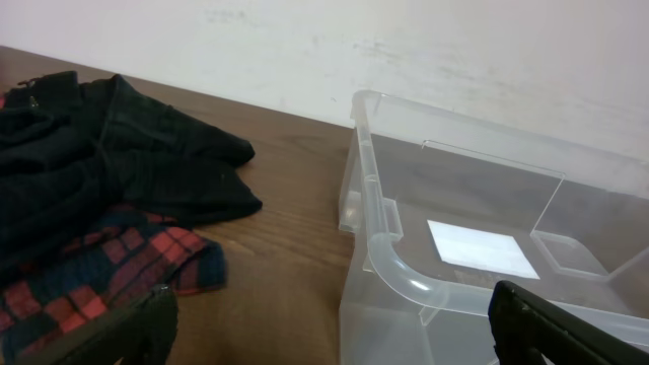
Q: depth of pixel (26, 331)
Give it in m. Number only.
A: 0.204
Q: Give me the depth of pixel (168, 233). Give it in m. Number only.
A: 0.260
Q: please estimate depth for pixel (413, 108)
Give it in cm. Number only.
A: 36.9
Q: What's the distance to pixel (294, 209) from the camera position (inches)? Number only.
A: 15.1
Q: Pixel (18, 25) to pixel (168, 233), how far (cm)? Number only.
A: 56.1
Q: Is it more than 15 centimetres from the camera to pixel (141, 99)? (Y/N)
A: Y
